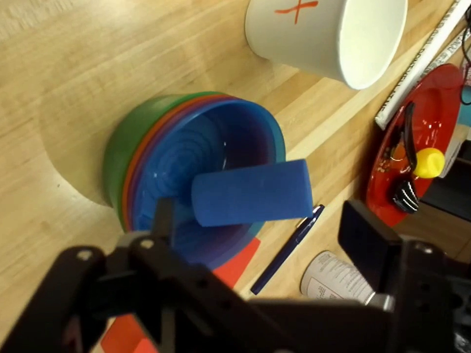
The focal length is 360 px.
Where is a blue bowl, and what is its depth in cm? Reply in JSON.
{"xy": [180, 157], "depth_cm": 25.0}
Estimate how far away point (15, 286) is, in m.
0.236
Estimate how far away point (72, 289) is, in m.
0.094
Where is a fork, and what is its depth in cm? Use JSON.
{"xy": [405, 195], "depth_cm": 57.8}
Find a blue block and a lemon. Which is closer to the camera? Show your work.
Blue block: at (251, 193), depth: about 22.5 cm
Lemon: at (428, 163), depth: about 56.8 cm
Comparison: 22.5 < 56.8
Closer to the camera: blue block
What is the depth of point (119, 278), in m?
0.109
